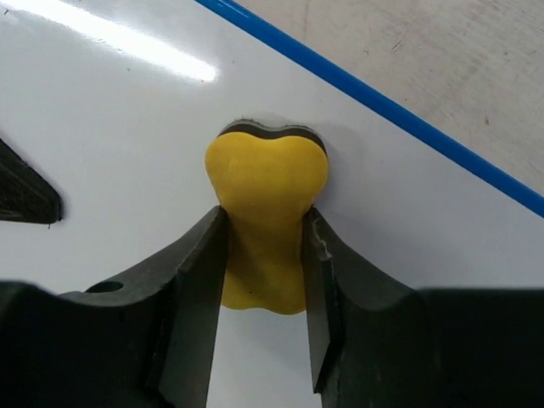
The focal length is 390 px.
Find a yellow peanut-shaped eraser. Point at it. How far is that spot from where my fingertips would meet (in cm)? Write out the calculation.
Where the fingertips would meet: pixel (266, 217), depth ≈ 14.9 cm
Yellow peanut-shaped eraser: pixel (265, 218), depth ≈ 13.7 cm
Ahead = object depth - fingertip depth = 13.7 - 14.9 = -1.2 cm
Right of the fingertips ≈ 0.0 cm
Down from the fingertips ≈ -0.1 cm
Total distance = √(ahead² + right² + down²) = √((-1.2)² + 0.0² + (-0.1)²) = 1.2 cm
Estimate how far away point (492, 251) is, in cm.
15.7
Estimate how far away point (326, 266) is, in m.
0.094
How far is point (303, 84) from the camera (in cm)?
13.3
